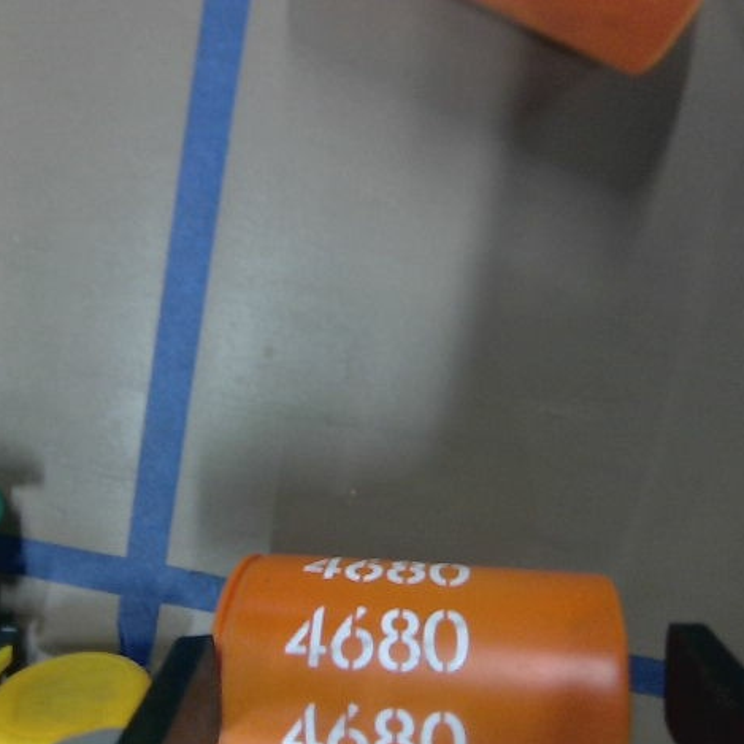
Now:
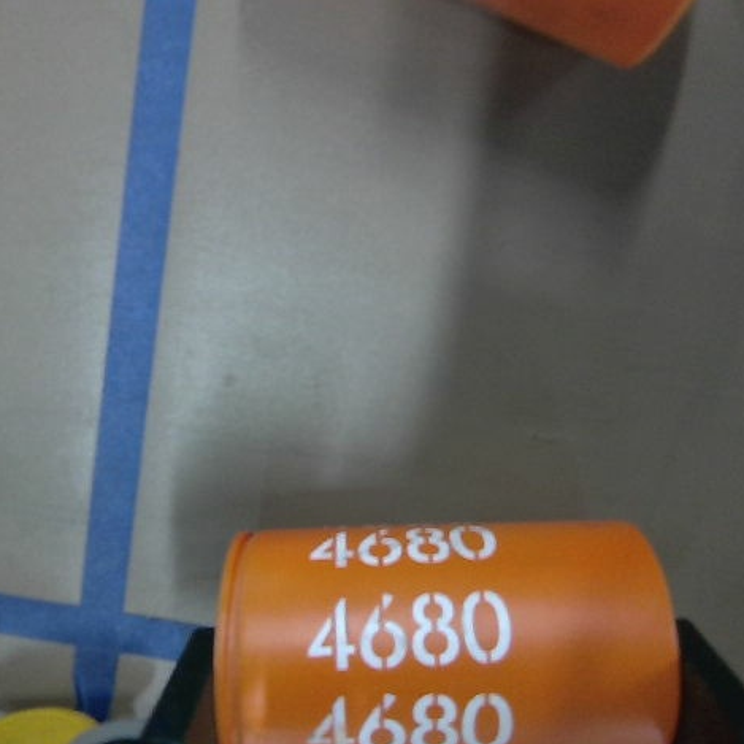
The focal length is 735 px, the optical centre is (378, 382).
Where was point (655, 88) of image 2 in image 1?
[662, 95]
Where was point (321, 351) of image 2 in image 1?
[352, 327]
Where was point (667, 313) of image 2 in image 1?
[668, 300]
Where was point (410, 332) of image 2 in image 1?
[434, 311]
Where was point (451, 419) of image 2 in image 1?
[469, 392]
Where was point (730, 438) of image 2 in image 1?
[724, 416]
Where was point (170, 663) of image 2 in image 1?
[206, 612]
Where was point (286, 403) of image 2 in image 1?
[319, 374]
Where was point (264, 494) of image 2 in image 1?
[296, 457]
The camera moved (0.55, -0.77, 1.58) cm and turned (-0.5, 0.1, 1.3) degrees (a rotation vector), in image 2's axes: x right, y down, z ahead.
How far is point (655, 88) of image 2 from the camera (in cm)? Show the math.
Same point in image 1: (662, 95)
Lens distortion: small
With the camera's turn undone = (662, 95) rotated by (0.5, -0.1, -1.3) degrees = (655, 81)
Disparity in y = 81 − 88 = -7 px, too small to triangulate
Depth ≈ 15.2 cm
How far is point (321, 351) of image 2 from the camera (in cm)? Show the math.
Same point in image 1: (352, 327)
Lens distortion: small
With the camera's turn undone = (352, 327) rotated by (0.5, -0.1, -1.3) degrees = (349, 321)
Disparity in y = 321 − 351 = -30 px
Pixels from centre = 321 − 382 = -61 px
Depth = (focal length × move down − pixels from centre × move ahead) ÷ disparity = (735 × (-0.77) − (-61) × 1.58) ÷ (-30) = (-565.95 − (-96.38)) ÷ (-30) = -469.57 ÷ (-30) = 15.7 cm
